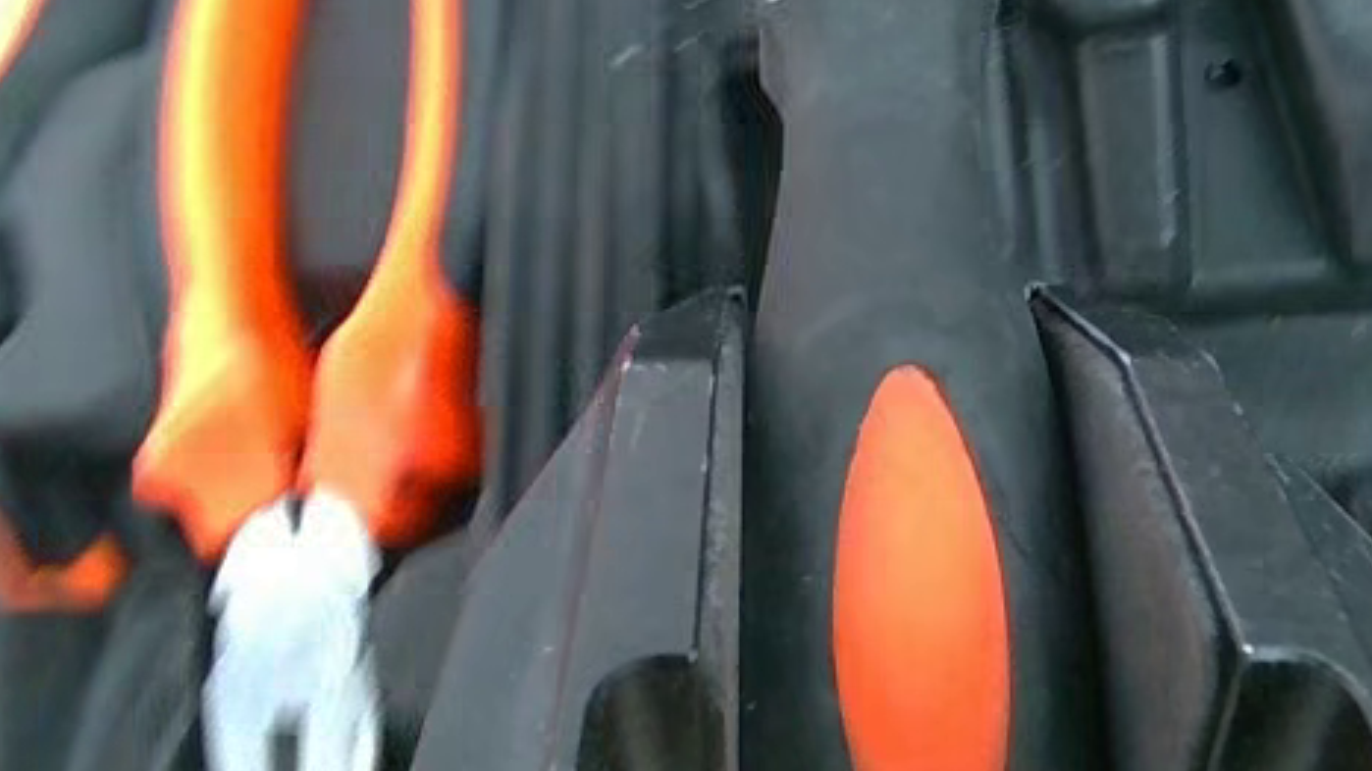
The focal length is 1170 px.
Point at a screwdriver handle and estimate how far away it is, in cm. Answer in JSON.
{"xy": [917, 590], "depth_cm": 6.9}
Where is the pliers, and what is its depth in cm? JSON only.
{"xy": [228, 236], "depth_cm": 12.5}
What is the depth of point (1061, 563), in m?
0.07
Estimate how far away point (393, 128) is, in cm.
13.0
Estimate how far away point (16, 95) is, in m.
0.14
